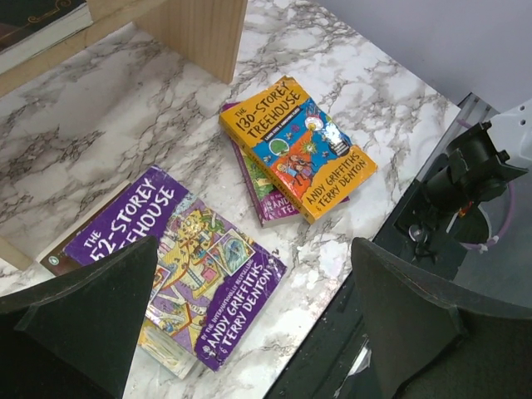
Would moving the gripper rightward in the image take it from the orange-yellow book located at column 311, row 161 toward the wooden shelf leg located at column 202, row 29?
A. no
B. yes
A

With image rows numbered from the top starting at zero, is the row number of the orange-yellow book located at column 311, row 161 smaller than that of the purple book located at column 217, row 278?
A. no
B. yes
B

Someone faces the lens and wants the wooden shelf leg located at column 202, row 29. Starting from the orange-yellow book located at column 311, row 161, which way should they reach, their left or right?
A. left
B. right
B

